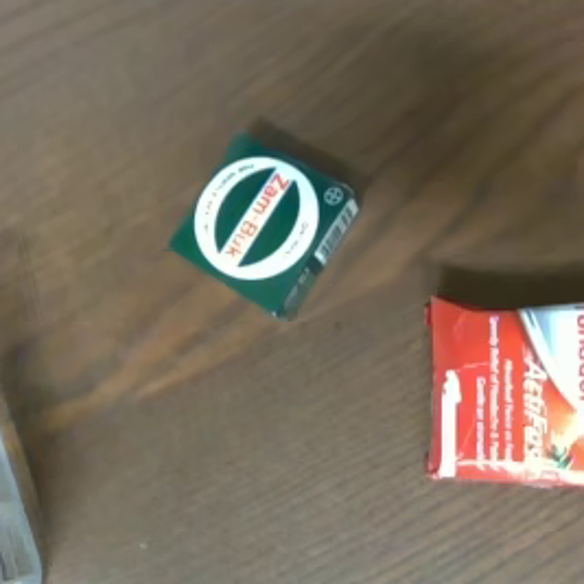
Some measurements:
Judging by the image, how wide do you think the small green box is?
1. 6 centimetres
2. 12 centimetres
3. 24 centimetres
1
